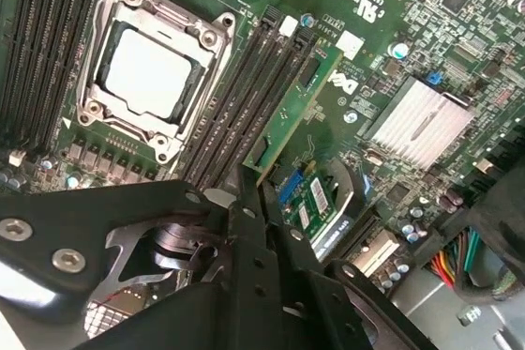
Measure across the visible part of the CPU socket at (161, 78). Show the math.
Real span ≈ 7.6 cm
Opposite edges: (86, 56), (211, 93)
Span in the image = √((211 - 86)² + (93 - 56)²) = 130 px
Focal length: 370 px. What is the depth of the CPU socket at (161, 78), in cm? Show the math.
Distance from the camera = focal length · real span / span in the image = 370 · 7.6 / 130 = 21.6 cm
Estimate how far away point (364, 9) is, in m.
0.200
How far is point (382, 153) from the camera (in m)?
0.242
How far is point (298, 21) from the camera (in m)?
0.205
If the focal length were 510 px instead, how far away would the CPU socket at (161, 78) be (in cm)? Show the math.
Distance from the camera = focal length · real span / span in the image = 510 · 7.6 / 130 = 29.8 cm
